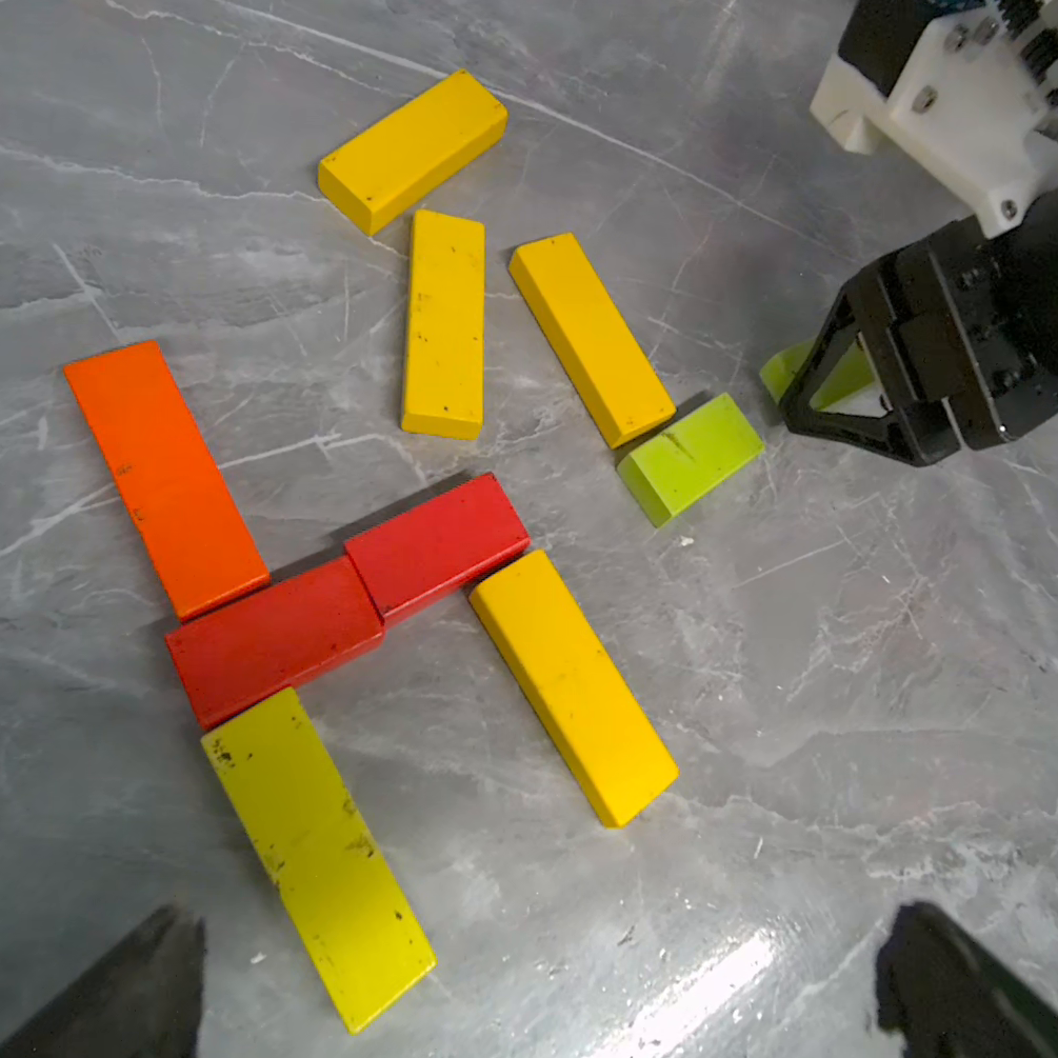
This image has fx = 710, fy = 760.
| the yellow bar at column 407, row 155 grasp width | 3 centimeters |
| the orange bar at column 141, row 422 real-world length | 9 centimeters |
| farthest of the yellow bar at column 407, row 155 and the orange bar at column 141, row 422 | The yellow bar |
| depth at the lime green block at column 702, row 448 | 30 centimeters |
